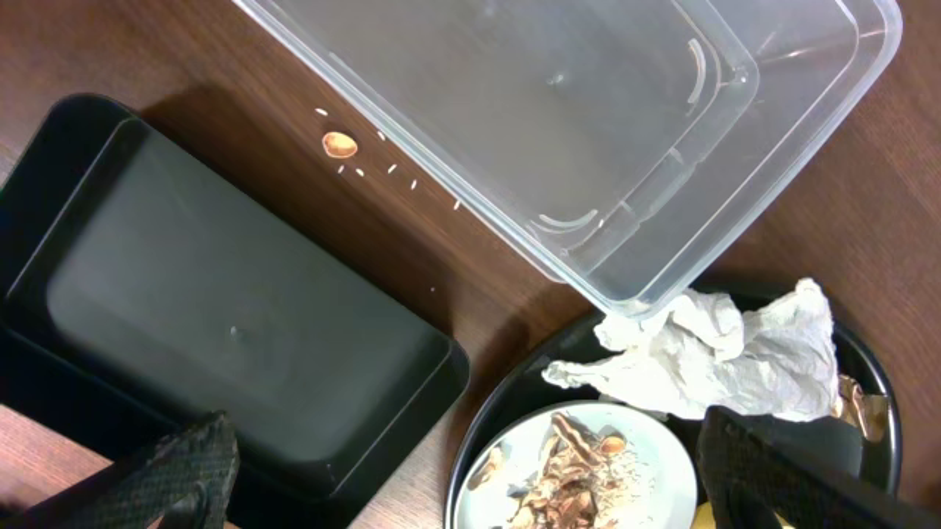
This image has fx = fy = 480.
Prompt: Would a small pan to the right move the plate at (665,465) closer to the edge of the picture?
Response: no

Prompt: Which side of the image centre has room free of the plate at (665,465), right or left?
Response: left

